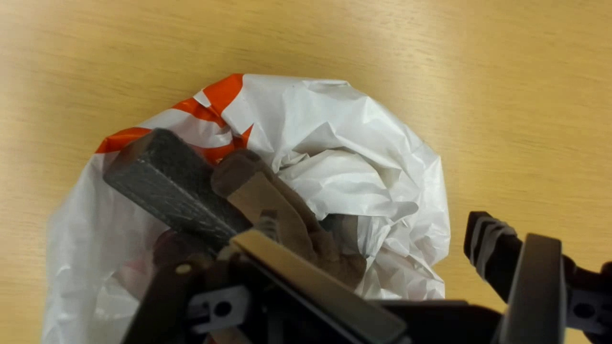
Q: Would you say the dark grey block @ 177,186 or the spot at 262,45 is farther from the camera?
A: The spot at 262,45 is further away.
Q: Is the spot at 590,195 less than 20 cm away from where the picture was taken? Write 1 for yes and 0 for no.
A: 0
Q: Would you say the spot at 545,275 sits under 4 cm away from the camera? Write 1 for yes and 0 for no.
A: 0
